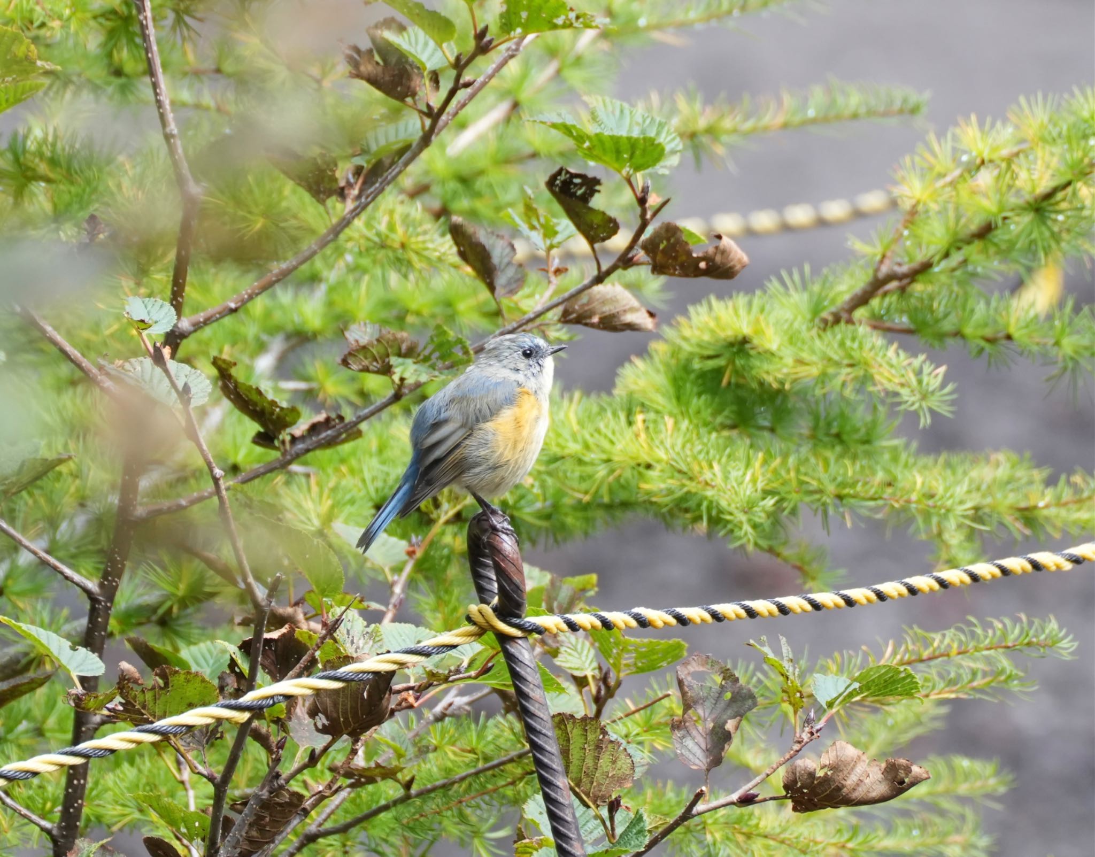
<question>Which is closer to where the photo was taken from, the bare twig at x=367, y=197 or the spot at pixel x=626, y=502?</question>
<answer>the bare twig at x=367, y=197</answer>
<question>Which is closer to where the photo was taken from, the spot at pixel x=945, y=162 or the spot at pixel x=5, y=474?</question>
<answer>the spot at pixel x=5, y=474</answer>
<question>Which is closer to where the photo was taken from, the green leaf at x=620, y=137 or the spot at pixel x=111, y=275?</question>
<answer>the green leaf at x=620, y=137</answer>
<question>Not the pixel distance, the real one: how far is the bare twig at x=367, y=197 from the green leaf at x=620, y=137? A rough figure will do.</question>
<answer>roughly 0.13 m</answer>
